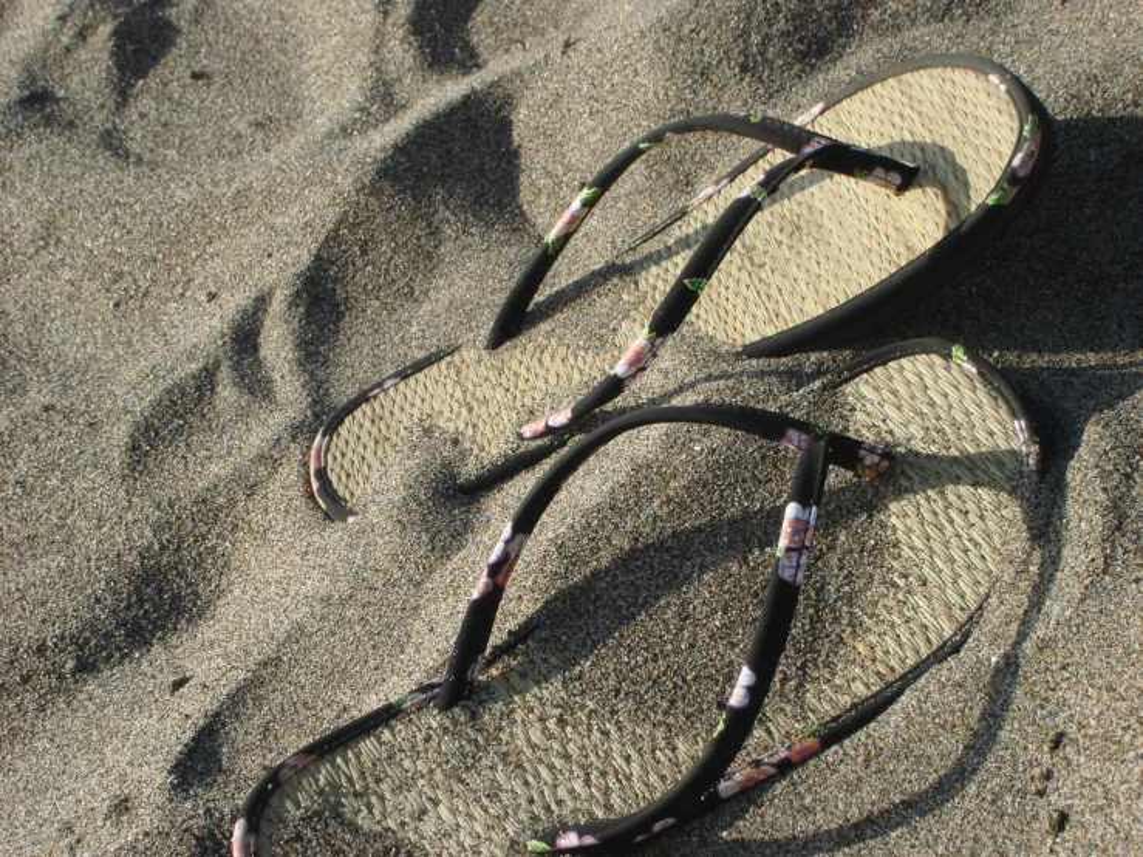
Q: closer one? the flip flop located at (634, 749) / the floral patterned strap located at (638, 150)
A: flip flop
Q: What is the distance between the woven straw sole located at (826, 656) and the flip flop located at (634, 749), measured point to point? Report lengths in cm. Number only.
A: 5.3
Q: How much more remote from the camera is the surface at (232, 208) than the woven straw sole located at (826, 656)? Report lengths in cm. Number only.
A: 18.9
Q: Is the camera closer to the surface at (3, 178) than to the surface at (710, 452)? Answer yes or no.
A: No.
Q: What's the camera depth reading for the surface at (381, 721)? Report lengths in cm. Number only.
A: 43.1
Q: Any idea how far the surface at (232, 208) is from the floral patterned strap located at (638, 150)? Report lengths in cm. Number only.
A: 17.2
